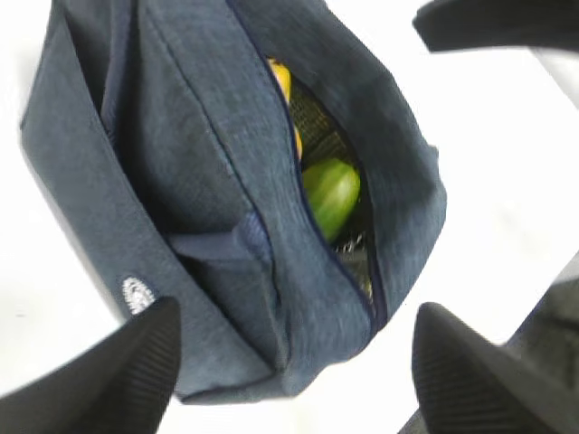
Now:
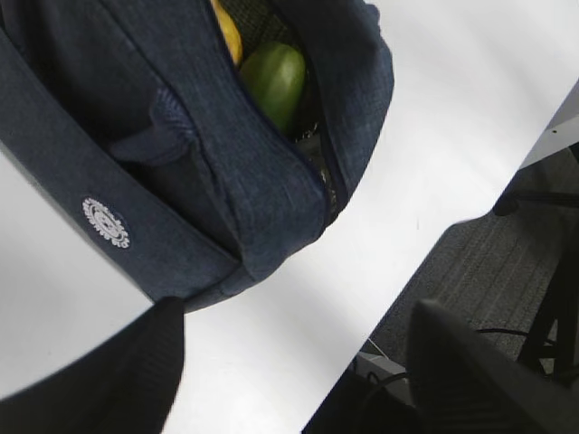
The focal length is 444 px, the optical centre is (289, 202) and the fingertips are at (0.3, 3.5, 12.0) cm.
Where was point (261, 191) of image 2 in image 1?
[317, 318]
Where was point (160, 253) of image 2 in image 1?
[191, 345]
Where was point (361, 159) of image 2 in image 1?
[406, 286]
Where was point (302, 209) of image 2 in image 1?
[350, 335]
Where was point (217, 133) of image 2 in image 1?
[287, 256]
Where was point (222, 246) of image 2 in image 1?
[259, 354]
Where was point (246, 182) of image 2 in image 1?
[305, 308]
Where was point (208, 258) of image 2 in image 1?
[240, 362]
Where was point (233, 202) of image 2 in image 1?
[292, 326]
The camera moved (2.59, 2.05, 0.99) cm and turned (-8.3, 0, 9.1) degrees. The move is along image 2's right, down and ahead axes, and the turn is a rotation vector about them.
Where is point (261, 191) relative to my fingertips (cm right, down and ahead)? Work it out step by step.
Same point in image 1: (317, 318)
Lens distortion: small
Without the rotation = (317, 318) rotated by (8.3, 0, -9.1) degrees = (329, 246)
Shift in x = 329 - 261 = 68 px
Pixels from centre = 329 - 289 = 40 px
Depth = (focal length * move right - pixels from centre * move ahead) / shift = (444 * 2.59 - 40 * 0.99) / 68 = (1149.96 - 39.6) / 68 = 1110.36 / 68 = 16.3 cm
Right of the camera = (x - centre x) * depth / focal length = (261 - 289) * 16.3 / 444 = -1.0 cm
Down from the camera = (y - centre y) * depth / focal length = (191 - 202) * 16.3 / 444 = -0.4 cm
From the fingertips = (right, down, depth) - fingertips = (-1.0, -0.4, 16.3) - (0.3, 3.5, 12.0) = (-1.3, -3.9, 4.3) cm
Would the fingertips close on that exact spot? no
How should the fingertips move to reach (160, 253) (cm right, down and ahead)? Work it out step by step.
Same point in image 1: (191, 345)
Lens distortion: small
Without the rotation = (191, 345) rotated by (8.3, 0, -9.1) degrees = (213, 290)
Shift in x = 213 - 160 = 53 px
Pixels from centre = 213 - 289 = -76 px
Depth = (focal length * move right - pixels from centre * move ahead) / shift = (444 * 2.59 - (-76) * 0.99) / 53 = (1149.96 - (-75.24)) / 53 = 1225.2 / 53 = 23.1 cm
Right of the camera = (x - centre x) * depth / focal length = (160 - 289) * 23.1 / 444 = -6.7 cm
Down from the camera = (y - centre y) * depth / focal length = (253 - 202) * 23.1 / 444 = 2.7 cm
From the fingertips = (right, down, depth) - fingertips = (-6.7, 2.7, 23.1) - (0.3, 3.5, 12.0) = (-7.0, -0.8, 11.1) cm
Would the fingertips close on that exact spot? no
